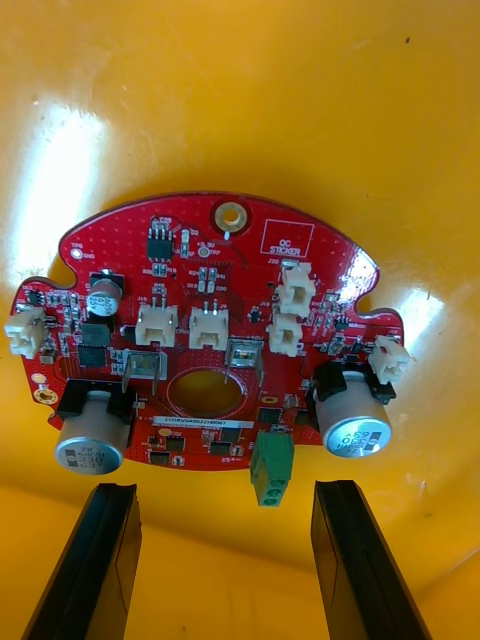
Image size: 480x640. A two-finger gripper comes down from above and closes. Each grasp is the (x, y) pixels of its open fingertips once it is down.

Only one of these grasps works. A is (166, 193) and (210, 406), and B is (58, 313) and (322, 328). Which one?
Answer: A

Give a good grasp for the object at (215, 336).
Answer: [[180, 367], [187, 267]]

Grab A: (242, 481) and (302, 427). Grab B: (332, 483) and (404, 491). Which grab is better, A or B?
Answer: A

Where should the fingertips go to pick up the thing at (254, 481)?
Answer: [[217, 449], [317, 464]]

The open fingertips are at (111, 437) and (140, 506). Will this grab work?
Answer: No

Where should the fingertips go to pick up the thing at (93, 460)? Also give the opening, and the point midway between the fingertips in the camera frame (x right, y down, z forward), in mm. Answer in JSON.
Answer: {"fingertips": [[13, 384], [176, 422]], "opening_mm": 41, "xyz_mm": [-33, 24, 99]}

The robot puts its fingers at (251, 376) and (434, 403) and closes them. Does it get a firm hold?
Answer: Yes

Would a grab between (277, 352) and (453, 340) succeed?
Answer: No

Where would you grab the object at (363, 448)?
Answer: [[271, 383], [431, 388]]

